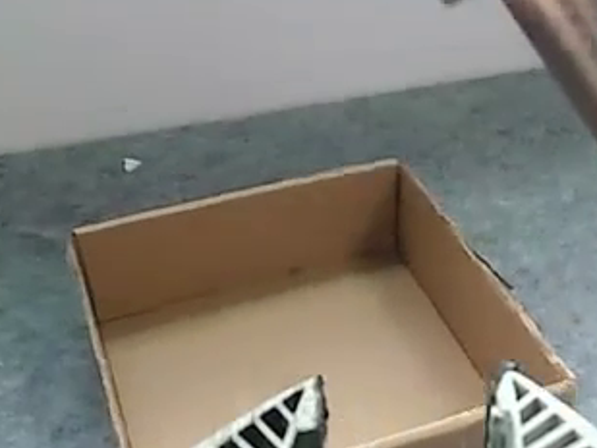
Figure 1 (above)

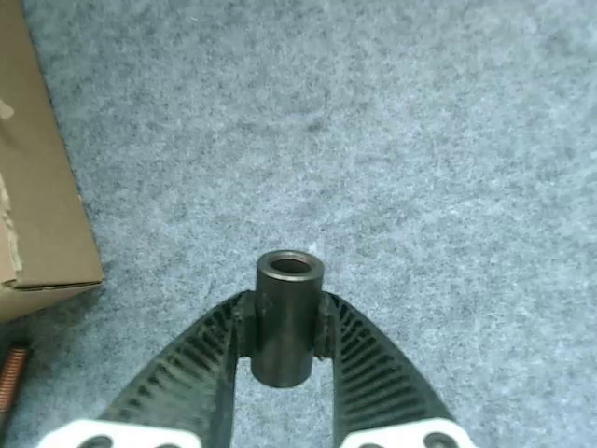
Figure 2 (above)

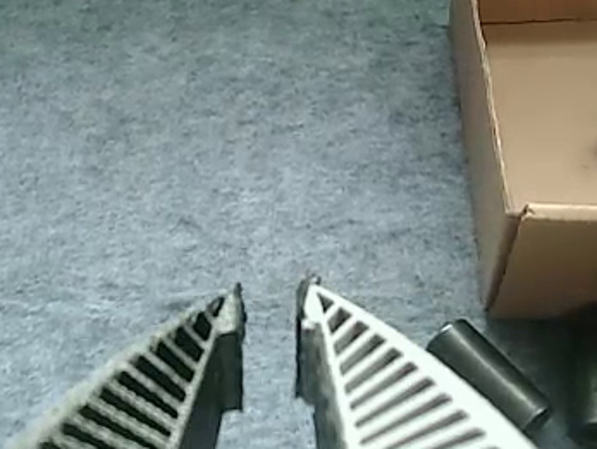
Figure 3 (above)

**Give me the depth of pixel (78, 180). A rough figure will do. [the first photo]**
Roughly 49cm.

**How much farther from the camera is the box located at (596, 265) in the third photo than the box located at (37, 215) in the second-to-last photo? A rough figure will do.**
6cm.

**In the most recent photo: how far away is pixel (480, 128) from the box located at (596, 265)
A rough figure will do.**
Roughly 6cm.

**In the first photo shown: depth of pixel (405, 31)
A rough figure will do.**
Roughly 53cm.

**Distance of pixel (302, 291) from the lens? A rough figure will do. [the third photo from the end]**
Roughly 41cm.

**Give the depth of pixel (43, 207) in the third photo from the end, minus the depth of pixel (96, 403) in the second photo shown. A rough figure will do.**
29cm.

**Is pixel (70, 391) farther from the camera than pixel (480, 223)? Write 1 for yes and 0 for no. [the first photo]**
0

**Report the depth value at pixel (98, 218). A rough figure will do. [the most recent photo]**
Roughly 27cm.

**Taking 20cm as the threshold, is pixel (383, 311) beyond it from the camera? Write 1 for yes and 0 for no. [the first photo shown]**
1

